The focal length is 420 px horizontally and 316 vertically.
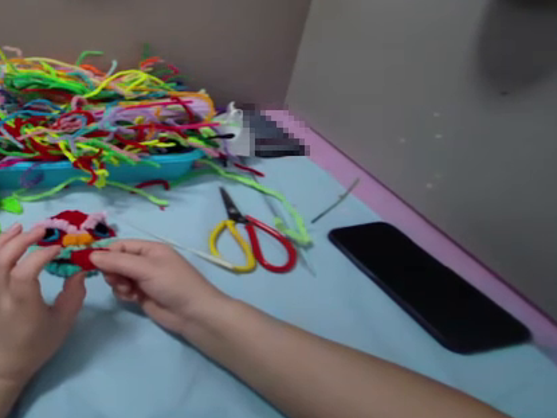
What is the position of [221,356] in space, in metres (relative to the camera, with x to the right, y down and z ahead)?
(-0.051, 0.153, 0.407)

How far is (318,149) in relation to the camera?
29.26 inches

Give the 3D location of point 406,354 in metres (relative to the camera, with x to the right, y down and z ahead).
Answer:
(0.087, 0.151, 0.499)

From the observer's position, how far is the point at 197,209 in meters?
0.582

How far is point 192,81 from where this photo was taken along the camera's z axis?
731 mm

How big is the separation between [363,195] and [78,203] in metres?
0.371

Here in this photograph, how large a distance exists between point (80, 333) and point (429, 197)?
437 mm

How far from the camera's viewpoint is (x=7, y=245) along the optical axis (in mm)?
307

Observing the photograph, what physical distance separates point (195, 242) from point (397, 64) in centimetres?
37.6

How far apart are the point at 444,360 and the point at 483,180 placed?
22.1cm

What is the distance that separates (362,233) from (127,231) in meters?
0.268

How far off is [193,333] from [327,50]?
0.559 metres

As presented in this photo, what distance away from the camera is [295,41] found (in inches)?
29.48

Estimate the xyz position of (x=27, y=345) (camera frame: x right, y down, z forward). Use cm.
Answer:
(-17.6, 14.0, 31.4)

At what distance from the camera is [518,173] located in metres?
0.535

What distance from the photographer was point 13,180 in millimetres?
503

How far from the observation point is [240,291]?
50.4 cm

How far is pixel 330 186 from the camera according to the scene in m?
0.681
